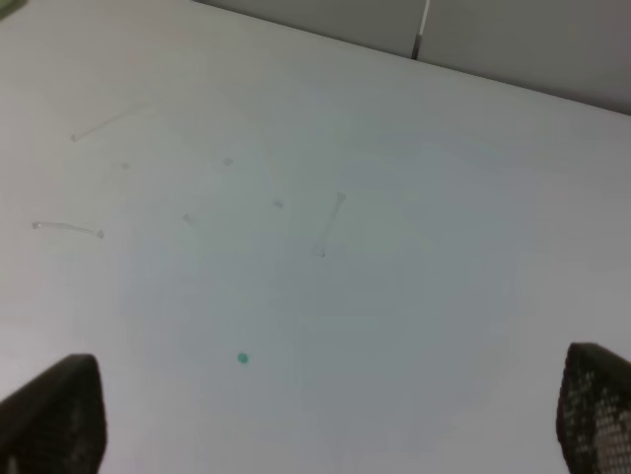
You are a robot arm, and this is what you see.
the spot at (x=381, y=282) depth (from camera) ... 0.455 m.
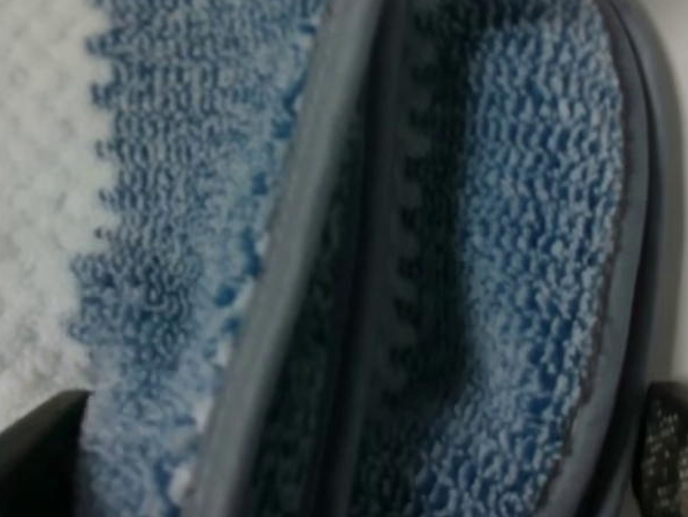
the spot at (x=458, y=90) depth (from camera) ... 0.111 m.
